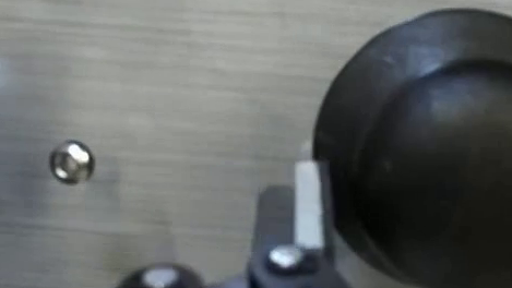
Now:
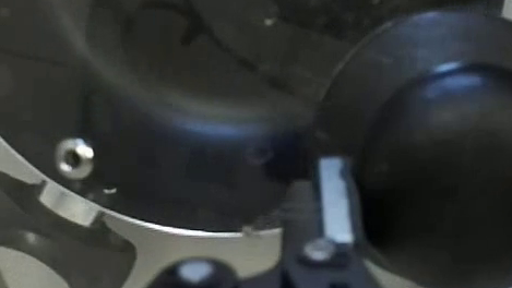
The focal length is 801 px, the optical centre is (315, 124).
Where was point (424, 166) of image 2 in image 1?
moved
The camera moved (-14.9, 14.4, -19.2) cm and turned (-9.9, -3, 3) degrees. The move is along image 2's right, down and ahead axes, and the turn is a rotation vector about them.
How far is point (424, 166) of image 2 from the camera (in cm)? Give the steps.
Same point in image 1: it moved, so can't triangulate
Depth: about 14.7 cm
